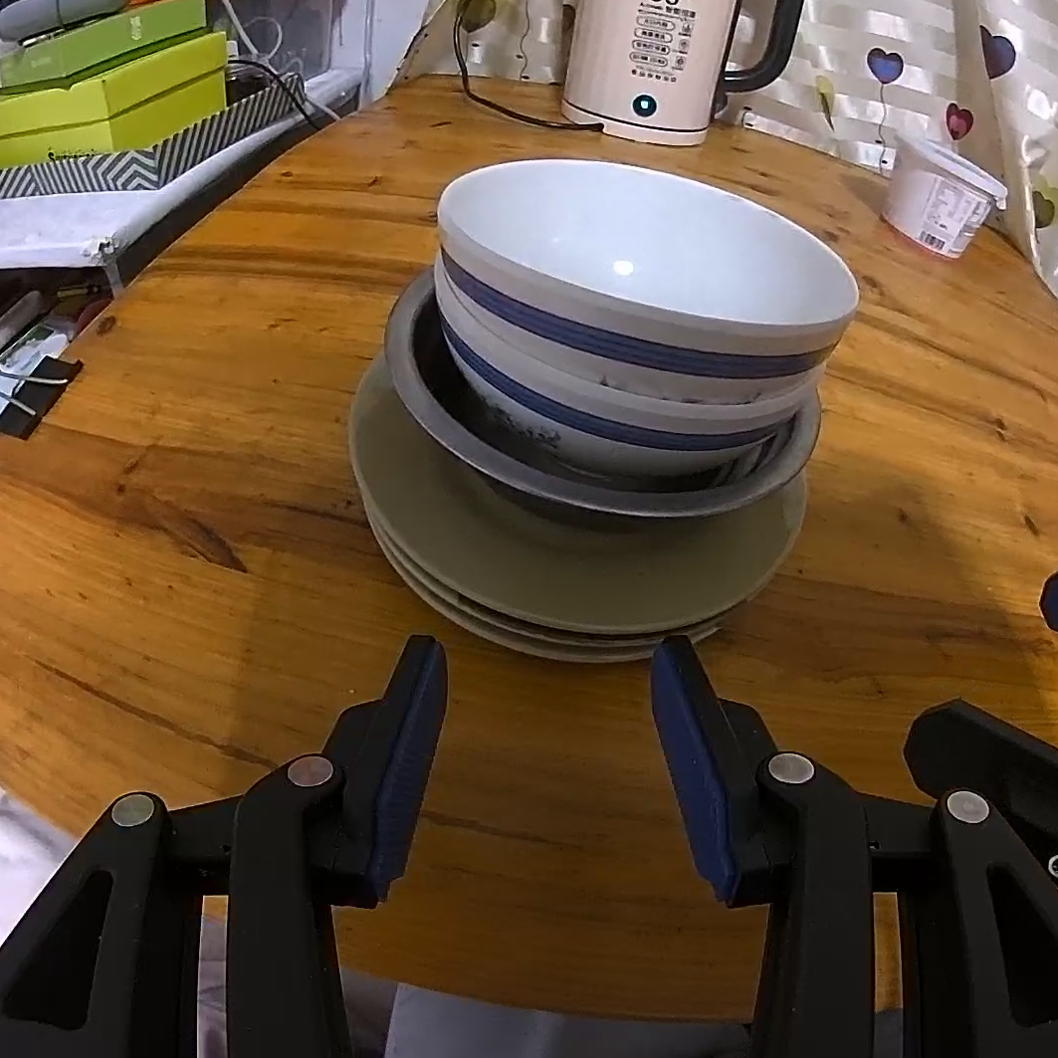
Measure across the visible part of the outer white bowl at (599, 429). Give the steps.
True span: about 7.8 cm
Opposite edges: (452, 352), (756, 446)
Span in pixels = sqrt((756 - 452)^2 + (446 - 352)^2) = 318 px
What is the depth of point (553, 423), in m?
0.137
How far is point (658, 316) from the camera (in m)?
0.110
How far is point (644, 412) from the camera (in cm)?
12.8
